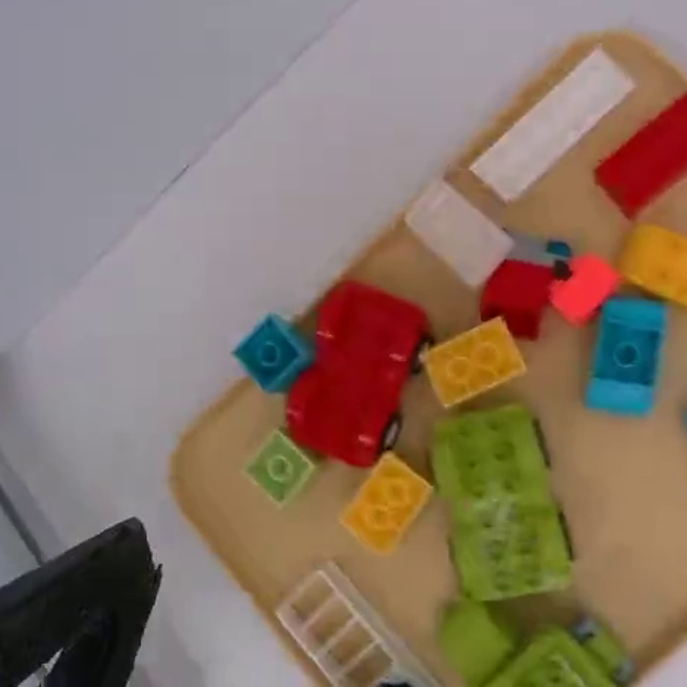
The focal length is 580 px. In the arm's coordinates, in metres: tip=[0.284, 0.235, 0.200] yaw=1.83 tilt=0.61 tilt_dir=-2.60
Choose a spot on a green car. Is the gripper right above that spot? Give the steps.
Green car: pixel (498, 499)
Going straight down, the gripper lands at: (508, 456)
Offset right in the image: about -0.006 m
Offset up in the image: about -0.022 m
Image right, in the arm's axes = (cos(yaw), sin(yaw)) = (cos(1.83), sin(1.83)) = (-0.256, 0.967)
Image up, in the arm's axes = (-sin(yaw), cos(yaw)) = (-0.967, -0.256)
Move = offset right * image right + offset up * image up = -0.006 * (-0.256, 0.967) + (-0.022) * (-0.967, -0.256) = (0.023, 0.000) m
New position = tip + move = (0.284, 0.235) + (0.023, 0.000) = (0.307, 0.235) m
Length of the move = sqrt(0.023^2 + 0.000^2) = 0.023 m
Lined up (within 0.02 m)? 0.023 >= 0.02, so no
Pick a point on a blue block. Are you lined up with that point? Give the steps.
Blue block: pixel (627, 354)
Going straight down, the gripper lands at: (508, 456)
Offset right in the image: about 0.062 m
Offset up in the image: about 0.053 m
Image right, in the arm's axes = (cos(yaw), sin(yaw)) = (cos(1.83), sin(1.83)) = (-0.256, 0.967)
Image up, in the arm's axes = (-sin(yaw), cos(yaw)) = (-0.967, -0.256)
Move = offset right * image right + offset up * image up = 0.062 * (-0.256, 0.967) + 0.053 * (-0.967, -0.256) = (-0.067, 0.046) m
New position = tip + move = (0.284, 0.235) + (-0.067, 0.046) = (0.217, 0.281) m
Length of the move = sqrt((-0.067)^2 + 0.046^2) = 0.081 m
Lined up (within 0.02 m)? 0.081 >= 0.02, so no
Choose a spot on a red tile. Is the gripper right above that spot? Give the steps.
Red tile: pixel (665, 153)
Going straight down, the gripper lands at: (508, 456)
Offset right in the image: about 0.084 m
Offset up in the image: about 0.157 m
Image right, in the arm's axes = (cos(yaw), sin(yaw)) = (cos(1.83), sin(1.83)) = (-0.256, 0.967)
Image up, in the arm's axes = (-sin(yaw), cos(yaw)) = (-0.967, -0.256)
Move = offset right * image right + offset up * image up = 0.084 * (-0.256, 0.967) + 0.157 * (-0.967, -0.256) = (-0.173, 0.041) m
New position = tip + move = (0.284, 0.235) + (-0.173, 0.041) = (0.111, 0.276) m
Length of the move = sqrt((-0.173)^2 + 0.041^2) = 0.178 m
Lined up (within 0.02 m)? 0.178 >= 0.02, so no
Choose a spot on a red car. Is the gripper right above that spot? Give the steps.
Red car: pixel (357, 370)
Going straight down, the gripper lands at: (508, 456)
Offset right in the image: about -0.081 m
Offset up in the image: about 0.046 m
Image right, in the arm's axes = (cos(yaw), sin(yaw)) = (cos(1.83), sin(1.83)) = (-0.256, 0.967)
Image up, in the arm's axes = (-sin(yaw), cos(yaw)) = (-0.967, -0.256)
Move = offset right * image right + offset up * image up = -0.081 * (-0.256, 0.967) + 0.046 * (-0.967, -0.256) = (-0.024, -0.090) m
New position = tip + move = (0.284, 0.235) + (-0.024, -0.090) = (0.260, 0.145) m
Length of the move = sqrt((-0.024)^2 + (-0.090)^2) = 0.093 m
Lined up (within 0.02 m)? 0.093 >= 0.02, so no
